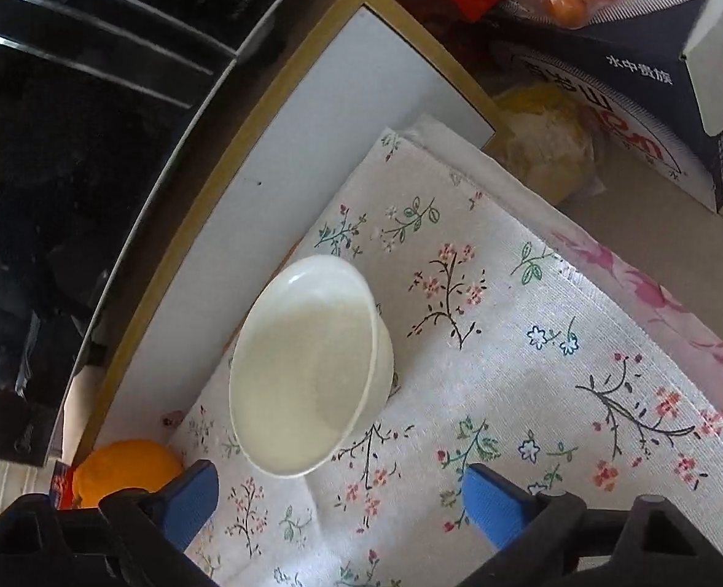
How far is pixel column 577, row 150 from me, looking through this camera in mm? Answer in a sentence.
That's 455mm.
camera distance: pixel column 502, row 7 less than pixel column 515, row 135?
yes
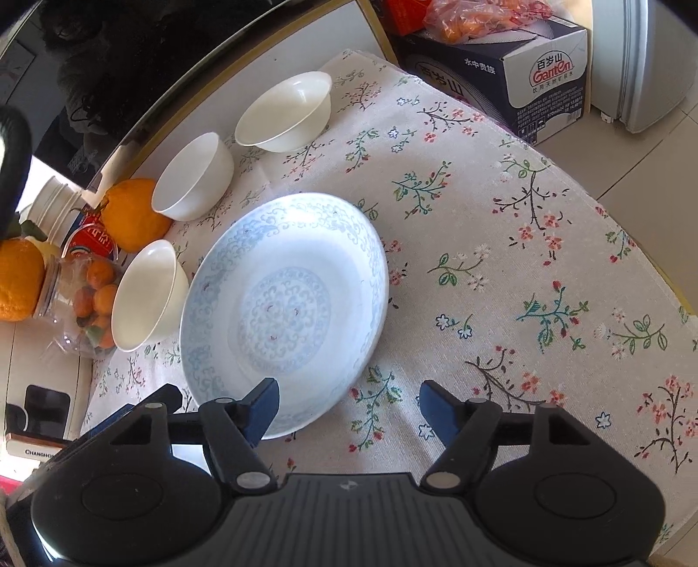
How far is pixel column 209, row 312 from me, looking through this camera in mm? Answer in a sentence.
That's 252mm.
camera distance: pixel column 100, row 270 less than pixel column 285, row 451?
no
